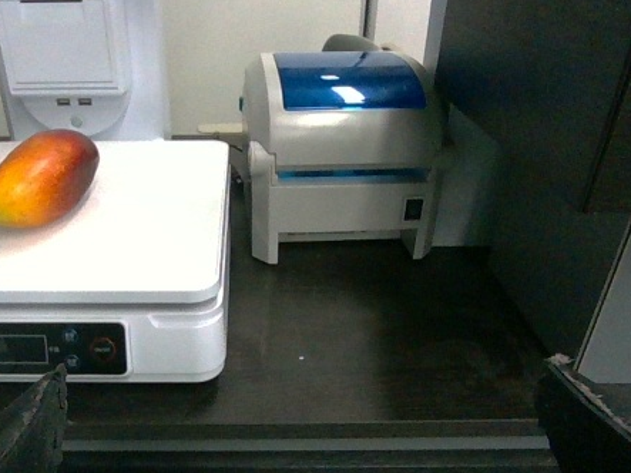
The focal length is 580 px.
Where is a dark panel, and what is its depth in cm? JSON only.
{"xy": [559, 117], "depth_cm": 30.4}
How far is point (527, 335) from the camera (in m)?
0.461
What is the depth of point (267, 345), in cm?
45.2
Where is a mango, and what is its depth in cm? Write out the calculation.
Location: (39, 178)
Endpoints: (11, 152), (70, 211)
Span in pixels = sqrt((70 - 11)^2 + (211 - 152)^2) = 83 px
Physical span ≈ 6.0 cm
Distance from the camera = focal length * physical span / span in pixels = 580 * 6.0 / 83 = 41.9 cm
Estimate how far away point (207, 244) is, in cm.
41.0
